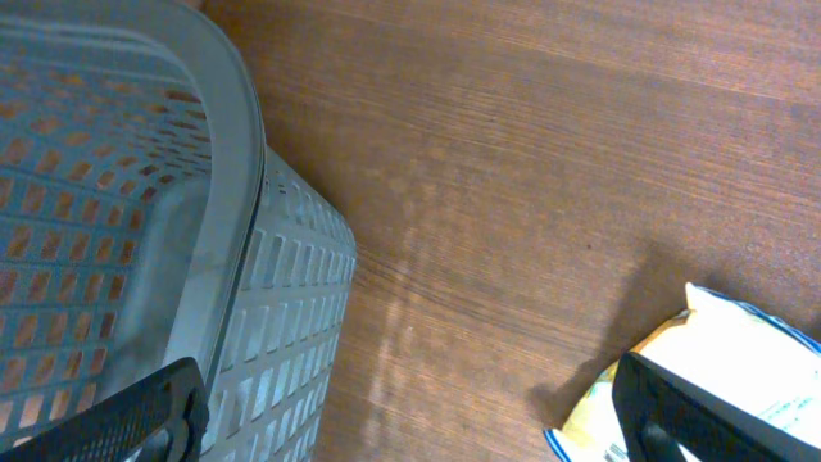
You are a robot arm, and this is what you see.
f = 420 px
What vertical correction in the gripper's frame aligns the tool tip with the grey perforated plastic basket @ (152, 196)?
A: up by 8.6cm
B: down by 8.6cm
B: down by 8.6cm

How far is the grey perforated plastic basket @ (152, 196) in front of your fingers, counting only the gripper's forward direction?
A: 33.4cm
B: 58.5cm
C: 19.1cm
A: 33.4cm

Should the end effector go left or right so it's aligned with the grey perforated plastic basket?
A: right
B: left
B: left

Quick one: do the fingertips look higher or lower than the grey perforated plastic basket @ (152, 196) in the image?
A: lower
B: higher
A: lower

